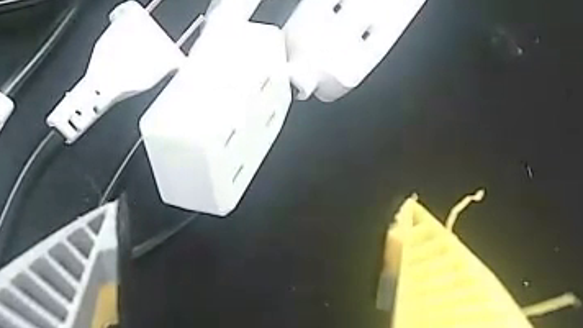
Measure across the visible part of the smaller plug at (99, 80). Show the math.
Physical size ≈ 4.0 cm
Opposite edges: (50, 127), (159, 26)
Apparent size = sqrt((159 - 50)^2 + (127 - 26)^2) = 149 px
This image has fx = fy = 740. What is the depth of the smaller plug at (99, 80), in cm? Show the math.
Depth = focal length * physical size / apparent size = 740 * 4.0 / 149 = 19.9 cm
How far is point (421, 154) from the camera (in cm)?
24.2
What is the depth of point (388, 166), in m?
0.234
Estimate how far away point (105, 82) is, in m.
0.194
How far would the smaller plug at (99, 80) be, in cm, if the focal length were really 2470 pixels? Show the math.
Depth = focal length * physical size / apparent size = 2470 * 4.0 / 149 = 66.3 cm
